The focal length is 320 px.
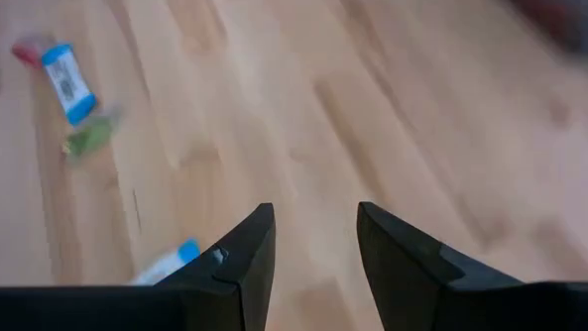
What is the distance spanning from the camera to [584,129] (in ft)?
0.64

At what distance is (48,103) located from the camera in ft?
1.05

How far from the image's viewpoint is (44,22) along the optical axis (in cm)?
36.5

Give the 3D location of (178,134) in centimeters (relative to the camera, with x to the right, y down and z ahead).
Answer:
(-9.5, -2.6, 26.7)

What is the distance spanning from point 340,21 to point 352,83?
2.38 inches

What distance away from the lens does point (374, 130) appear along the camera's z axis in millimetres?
227

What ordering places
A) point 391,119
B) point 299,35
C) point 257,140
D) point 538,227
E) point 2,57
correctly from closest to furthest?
point 538,227
point 391,119
point 257,140
point 299,35
point 2,57

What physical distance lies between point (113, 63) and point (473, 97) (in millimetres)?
317

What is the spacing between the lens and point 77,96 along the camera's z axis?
0.30 meters

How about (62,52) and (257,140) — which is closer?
(257,140)

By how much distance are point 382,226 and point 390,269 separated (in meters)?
0.01

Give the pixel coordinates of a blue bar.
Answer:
[167, 265]

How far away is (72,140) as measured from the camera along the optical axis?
29.0 centimetres

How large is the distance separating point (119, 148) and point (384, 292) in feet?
0.87

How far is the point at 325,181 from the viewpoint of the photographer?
0.22m

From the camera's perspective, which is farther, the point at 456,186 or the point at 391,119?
the point at 391,119

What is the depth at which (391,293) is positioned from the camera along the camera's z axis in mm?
82

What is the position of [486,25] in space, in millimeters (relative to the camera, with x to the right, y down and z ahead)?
(138, -101, 230)
